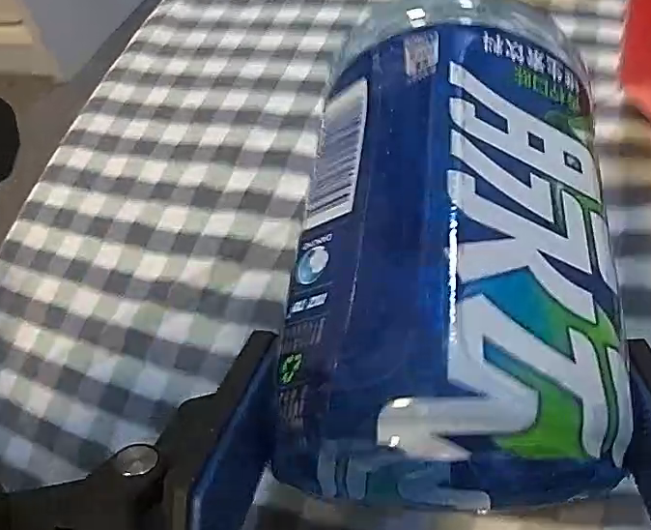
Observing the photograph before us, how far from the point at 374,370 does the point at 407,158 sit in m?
0.038

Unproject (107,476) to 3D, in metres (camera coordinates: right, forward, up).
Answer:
(-0.033, 0.081, -0.031)

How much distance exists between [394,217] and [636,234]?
9.5 centimetres

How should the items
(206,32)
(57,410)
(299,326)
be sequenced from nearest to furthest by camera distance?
1. (299,326)
2. (57,410)
3. (206,32)

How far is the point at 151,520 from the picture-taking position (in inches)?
3.00

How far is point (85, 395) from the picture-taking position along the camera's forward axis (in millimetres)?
171

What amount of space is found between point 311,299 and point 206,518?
1.60 inches

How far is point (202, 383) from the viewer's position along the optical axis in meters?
0.164

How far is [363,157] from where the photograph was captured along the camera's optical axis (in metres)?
0.106

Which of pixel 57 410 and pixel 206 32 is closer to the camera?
pixel 57 410

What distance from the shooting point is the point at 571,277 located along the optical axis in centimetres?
8.9

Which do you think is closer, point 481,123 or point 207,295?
point 481,123

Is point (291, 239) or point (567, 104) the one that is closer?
point (567, 104)

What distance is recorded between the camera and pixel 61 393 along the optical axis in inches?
6.82

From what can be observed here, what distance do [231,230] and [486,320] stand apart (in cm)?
12.0

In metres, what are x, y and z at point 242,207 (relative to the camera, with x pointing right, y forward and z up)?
(-0.027, 0.194, 0.018)

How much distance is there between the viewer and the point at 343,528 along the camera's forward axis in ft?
0.438

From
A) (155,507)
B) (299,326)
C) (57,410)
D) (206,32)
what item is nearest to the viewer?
(155,507)

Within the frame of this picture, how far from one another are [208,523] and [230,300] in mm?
102

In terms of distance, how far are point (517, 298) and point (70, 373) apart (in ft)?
0.480

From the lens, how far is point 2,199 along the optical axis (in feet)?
3.356

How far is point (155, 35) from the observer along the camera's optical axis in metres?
0.265

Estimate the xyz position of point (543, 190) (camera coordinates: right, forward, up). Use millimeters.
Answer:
(37, 96, 12)
